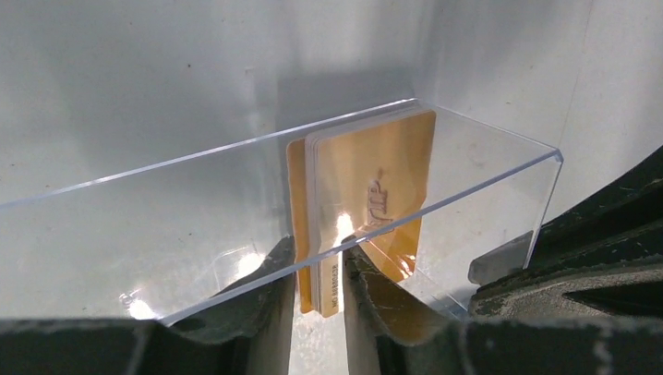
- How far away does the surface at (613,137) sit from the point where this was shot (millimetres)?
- Somewhere near 264 mm.
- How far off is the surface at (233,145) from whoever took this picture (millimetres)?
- It's 135 mm away.
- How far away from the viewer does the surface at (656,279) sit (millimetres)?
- 120 mm.
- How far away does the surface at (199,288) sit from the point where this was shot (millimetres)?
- Around 156 mm.
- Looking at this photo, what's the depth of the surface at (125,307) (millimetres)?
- Its depth is about 143 mm.
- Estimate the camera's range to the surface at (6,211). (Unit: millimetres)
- The depth is 110 mm.
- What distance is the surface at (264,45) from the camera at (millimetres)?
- The surface at (264,45) sits about 125 mm away.
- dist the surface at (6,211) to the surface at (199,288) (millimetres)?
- I get 70 mm.
